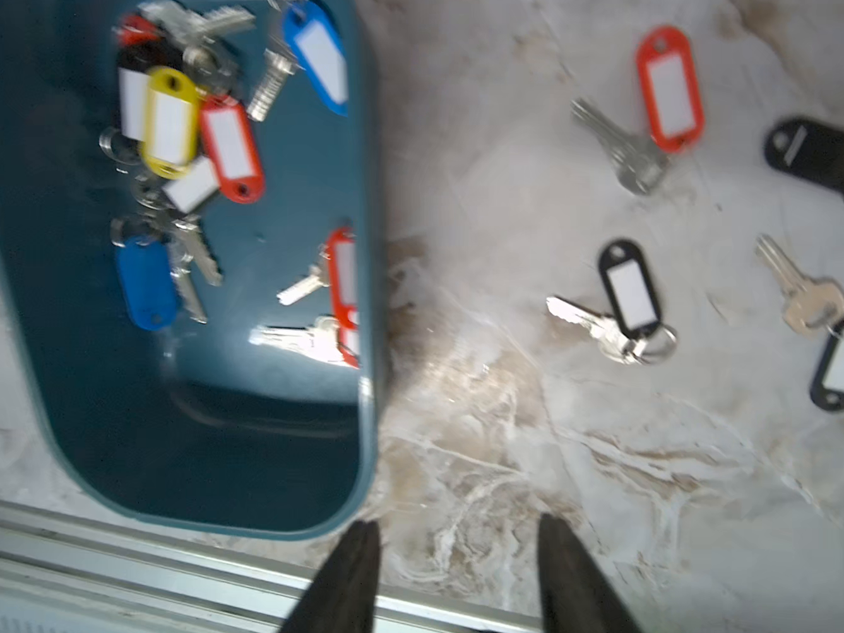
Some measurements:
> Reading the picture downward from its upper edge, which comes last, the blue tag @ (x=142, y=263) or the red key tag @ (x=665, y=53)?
the blue tag
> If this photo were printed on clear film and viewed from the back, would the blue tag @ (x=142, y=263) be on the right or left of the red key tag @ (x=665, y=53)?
right
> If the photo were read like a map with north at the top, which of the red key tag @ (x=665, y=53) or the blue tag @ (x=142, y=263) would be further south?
the blue tag
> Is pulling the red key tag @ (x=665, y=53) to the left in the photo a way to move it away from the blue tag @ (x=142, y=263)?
no
